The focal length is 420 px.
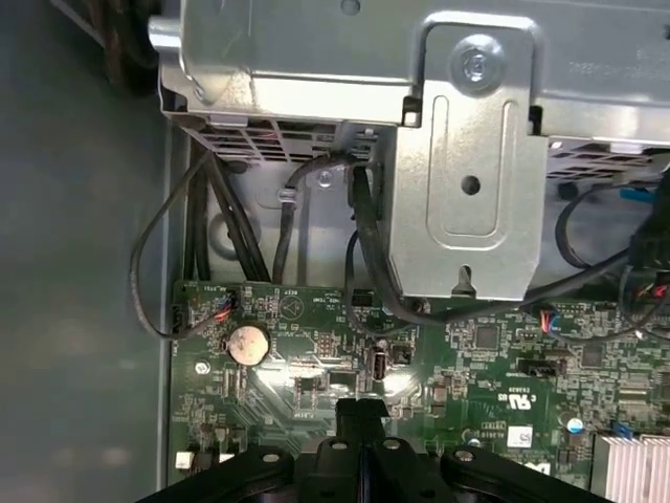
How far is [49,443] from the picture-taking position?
121 millimetres

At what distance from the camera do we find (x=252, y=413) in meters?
0.217

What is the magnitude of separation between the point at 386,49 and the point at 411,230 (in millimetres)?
56

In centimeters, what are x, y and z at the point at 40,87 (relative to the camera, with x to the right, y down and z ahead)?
(-7.8, -4.5, 11.0)

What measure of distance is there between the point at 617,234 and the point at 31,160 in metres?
0.270

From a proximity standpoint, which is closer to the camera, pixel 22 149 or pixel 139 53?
pixel 22 149

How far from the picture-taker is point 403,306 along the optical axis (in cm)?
15.5

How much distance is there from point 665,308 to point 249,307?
21.7 centimetres

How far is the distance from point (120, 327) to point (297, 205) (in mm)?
106

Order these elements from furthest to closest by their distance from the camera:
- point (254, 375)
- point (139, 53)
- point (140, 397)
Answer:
1. point (254, 375)
2. point (140, 397)
3. point (139, 53)

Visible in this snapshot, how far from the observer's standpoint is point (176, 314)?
0.205 meters

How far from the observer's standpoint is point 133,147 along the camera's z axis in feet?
0.542

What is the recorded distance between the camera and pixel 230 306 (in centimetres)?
19.5

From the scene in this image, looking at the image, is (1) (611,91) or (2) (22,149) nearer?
(2) (22,149)

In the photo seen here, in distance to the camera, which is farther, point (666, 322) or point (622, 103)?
point (666, 322)

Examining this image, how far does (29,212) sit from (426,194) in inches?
4.41

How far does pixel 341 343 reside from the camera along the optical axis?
0.710ft

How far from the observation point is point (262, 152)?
0.632 feet

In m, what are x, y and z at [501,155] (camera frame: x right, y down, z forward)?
(0.053, -0.032, 0.130)

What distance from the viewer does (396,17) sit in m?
0.127

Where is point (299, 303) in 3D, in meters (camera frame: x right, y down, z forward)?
(-0.017, 0.024, 0.215)

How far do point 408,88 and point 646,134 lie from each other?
8.1 centimetres

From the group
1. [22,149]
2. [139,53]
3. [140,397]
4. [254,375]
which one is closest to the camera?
[22,149]
